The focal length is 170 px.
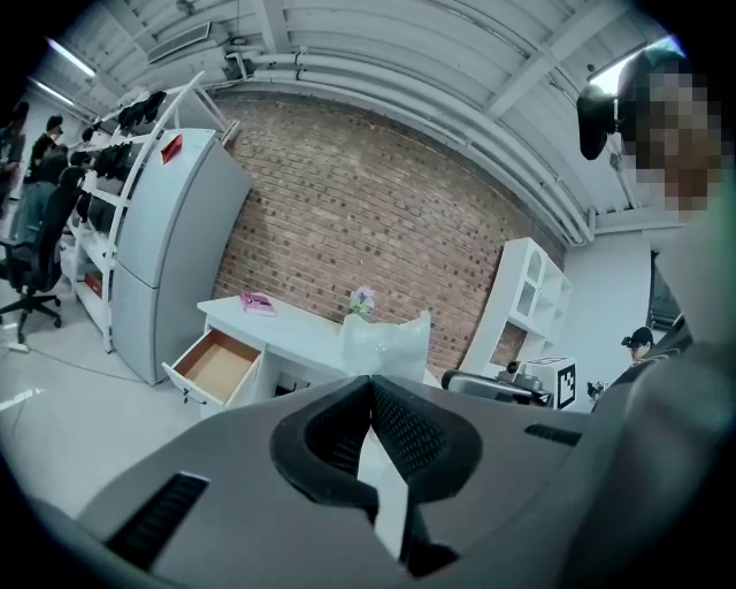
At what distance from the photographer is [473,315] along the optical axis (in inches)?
59.07

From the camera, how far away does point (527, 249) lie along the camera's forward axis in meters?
1.139

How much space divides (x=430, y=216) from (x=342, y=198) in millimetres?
750

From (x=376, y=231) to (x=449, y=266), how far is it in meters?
0.691

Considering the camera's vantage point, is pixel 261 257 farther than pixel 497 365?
No

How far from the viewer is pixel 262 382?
0.821m

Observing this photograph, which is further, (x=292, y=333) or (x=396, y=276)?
(x=396, y=276)

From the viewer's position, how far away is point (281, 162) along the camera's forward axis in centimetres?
117.5

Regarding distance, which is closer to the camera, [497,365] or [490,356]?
[490,356]

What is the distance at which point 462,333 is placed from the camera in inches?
59.11

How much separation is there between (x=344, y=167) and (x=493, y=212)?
1491 millimetres

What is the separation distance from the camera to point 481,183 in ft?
4.595

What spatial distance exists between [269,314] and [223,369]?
37.7 centimetres

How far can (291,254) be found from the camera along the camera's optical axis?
126.2cm

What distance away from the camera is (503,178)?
1.373 metres

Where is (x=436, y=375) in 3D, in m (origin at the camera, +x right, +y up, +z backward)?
(0.646, -0.793, -1.510)

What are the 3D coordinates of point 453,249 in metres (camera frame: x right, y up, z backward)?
(0.746, 0.385, -1.416)
